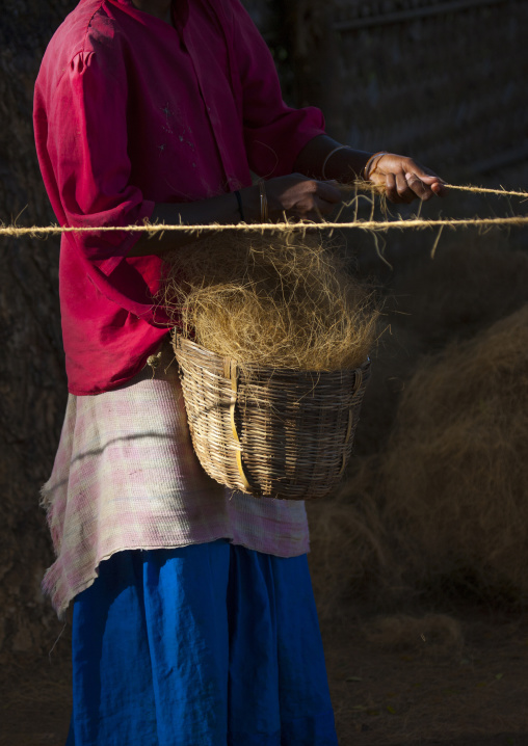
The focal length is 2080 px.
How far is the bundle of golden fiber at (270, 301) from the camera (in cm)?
328.0
